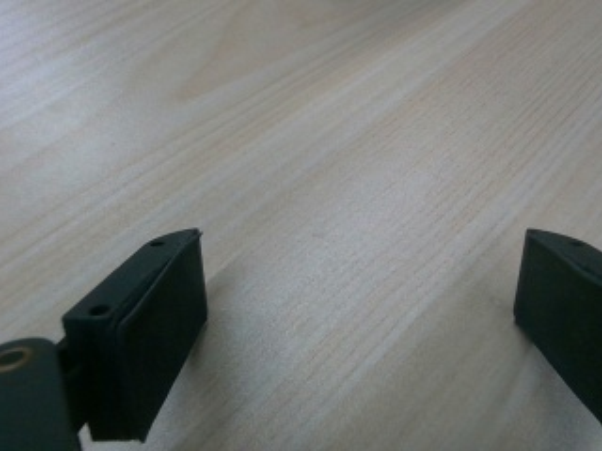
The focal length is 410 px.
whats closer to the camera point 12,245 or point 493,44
Point 12,245, it seems.
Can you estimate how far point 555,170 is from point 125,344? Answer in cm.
Approximately 12.7 centimetres.
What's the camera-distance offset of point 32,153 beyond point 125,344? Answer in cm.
Point 32,153 is 7.1 centimetres farther back.
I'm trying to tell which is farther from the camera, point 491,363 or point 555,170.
I think point 555,170.
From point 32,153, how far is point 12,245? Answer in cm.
Around 3.3 centimetres, point to point.
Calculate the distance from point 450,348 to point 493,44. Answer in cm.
12.1 centimetres
